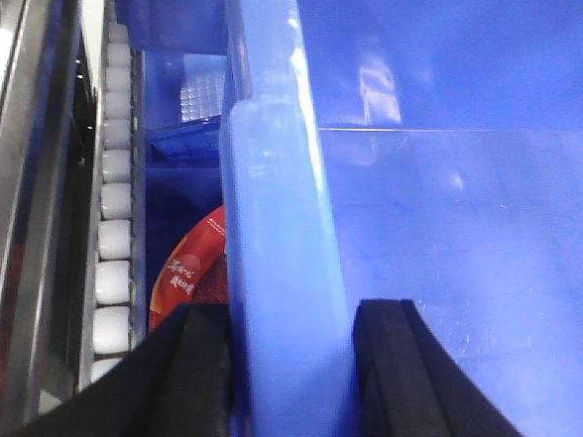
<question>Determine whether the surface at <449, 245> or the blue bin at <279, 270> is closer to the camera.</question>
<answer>Pretty sure it's the blue bin at <279, 270>.</answer>
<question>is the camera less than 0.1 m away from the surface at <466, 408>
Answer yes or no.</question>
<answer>Yes</answer>
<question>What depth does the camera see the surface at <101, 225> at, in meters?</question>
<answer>Roughly 0.396 m.</answer>
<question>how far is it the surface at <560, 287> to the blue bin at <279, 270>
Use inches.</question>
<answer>Looks like 11.0 in.</answer>
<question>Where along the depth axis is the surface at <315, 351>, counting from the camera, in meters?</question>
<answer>That's 0.091 m.</answer>
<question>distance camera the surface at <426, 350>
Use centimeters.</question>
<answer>8.7 cm from the camera.</answer>
